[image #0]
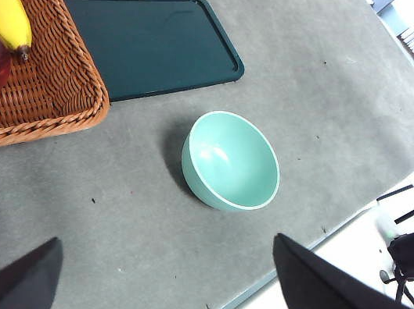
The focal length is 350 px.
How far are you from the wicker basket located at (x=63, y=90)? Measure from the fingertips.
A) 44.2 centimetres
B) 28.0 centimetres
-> B
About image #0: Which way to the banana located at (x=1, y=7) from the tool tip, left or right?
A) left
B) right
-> A
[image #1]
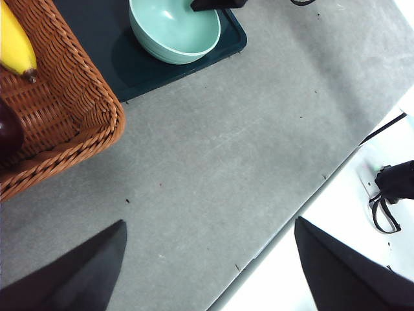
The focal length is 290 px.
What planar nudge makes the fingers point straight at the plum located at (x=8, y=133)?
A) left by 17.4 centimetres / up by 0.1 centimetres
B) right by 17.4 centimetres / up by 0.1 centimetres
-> A
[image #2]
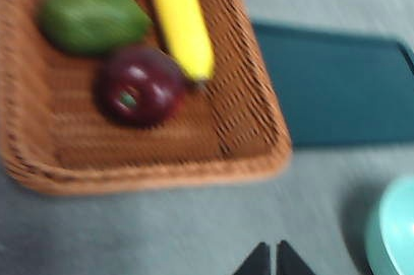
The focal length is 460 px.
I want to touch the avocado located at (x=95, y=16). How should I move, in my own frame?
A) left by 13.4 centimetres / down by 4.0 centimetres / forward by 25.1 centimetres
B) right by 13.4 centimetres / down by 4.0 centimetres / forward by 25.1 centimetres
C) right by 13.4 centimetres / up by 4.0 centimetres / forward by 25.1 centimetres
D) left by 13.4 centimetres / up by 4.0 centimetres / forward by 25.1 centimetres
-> D
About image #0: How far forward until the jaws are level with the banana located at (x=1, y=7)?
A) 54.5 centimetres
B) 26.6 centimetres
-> B
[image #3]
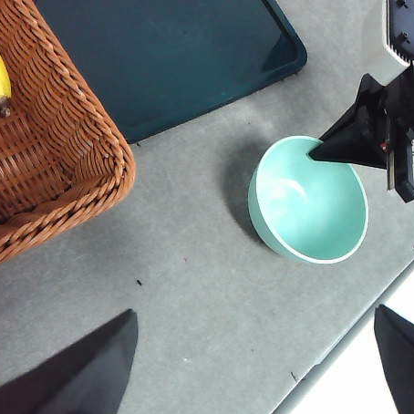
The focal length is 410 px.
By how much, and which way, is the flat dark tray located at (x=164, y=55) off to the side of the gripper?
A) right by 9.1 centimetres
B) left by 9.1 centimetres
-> B
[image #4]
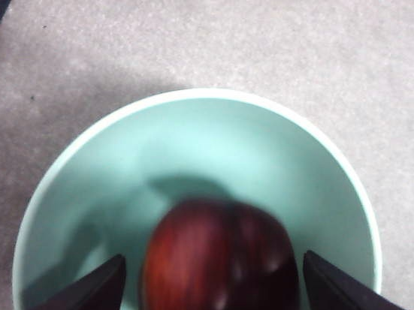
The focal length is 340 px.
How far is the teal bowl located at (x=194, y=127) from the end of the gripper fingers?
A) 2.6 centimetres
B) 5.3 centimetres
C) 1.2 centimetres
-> B
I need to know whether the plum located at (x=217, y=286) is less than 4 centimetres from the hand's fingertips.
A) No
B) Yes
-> B
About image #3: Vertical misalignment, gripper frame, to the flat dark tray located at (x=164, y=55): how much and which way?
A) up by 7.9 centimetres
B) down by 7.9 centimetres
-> A
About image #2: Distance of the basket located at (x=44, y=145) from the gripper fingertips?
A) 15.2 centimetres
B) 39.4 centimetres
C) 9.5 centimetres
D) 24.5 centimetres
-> D
